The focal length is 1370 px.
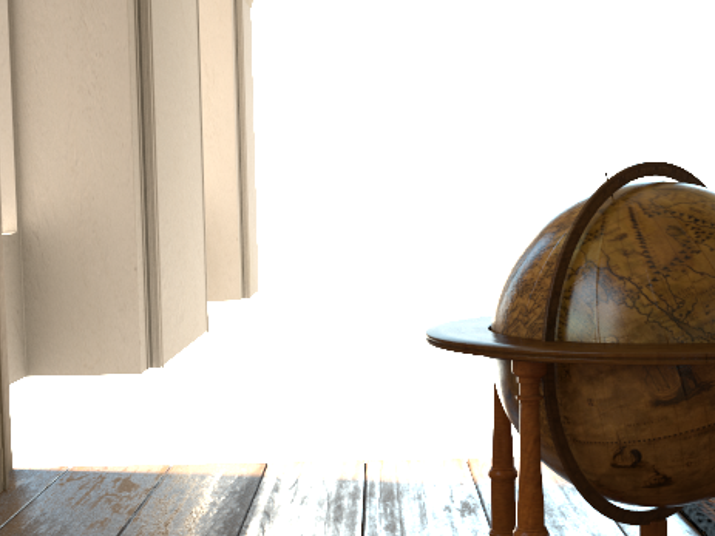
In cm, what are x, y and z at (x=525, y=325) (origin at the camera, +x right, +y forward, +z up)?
(44, 359, -15)

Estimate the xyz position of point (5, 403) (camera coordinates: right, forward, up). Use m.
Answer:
(-1.70, 6.63, -0.66)

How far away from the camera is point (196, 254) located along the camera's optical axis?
13.8 m

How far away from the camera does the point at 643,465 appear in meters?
3.49

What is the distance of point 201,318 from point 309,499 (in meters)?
7.95

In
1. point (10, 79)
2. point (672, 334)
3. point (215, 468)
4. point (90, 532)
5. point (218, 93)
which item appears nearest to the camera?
point (672, 334)

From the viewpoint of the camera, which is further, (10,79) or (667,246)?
(10,79)

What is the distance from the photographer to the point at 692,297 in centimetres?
339

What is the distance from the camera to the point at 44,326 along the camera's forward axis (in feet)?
35.7

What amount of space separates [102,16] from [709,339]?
26.9 feet

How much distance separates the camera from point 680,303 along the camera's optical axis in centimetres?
338

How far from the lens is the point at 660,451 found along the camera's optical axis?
11.3 feet

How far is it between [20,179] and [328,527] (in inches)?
238

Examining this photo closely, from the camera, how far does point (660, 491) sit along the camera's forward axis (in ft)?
11.7

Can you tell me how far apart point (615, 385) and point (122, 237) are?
786 cm

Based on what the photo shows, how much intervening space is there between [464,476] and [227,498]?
1.17 meters

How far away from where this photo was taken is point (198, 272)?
1384 centimetres

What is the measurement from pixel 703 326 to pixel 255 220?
680 inches

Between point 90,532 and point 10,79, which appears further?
point 10,79

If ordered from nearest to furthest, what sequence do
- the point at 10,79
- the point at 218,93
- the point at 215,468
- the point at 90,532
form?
1. the point at 90,532
2. the point at 215,468
3. the point at 10,79
4. the point at 218,93

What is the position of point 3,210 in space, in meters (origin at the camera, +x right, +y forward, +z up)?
(-2.75, 10.77, 0.44)

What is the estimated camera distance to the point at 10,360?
34.3 ft

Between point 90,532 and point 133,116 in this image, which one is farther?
point 133,116
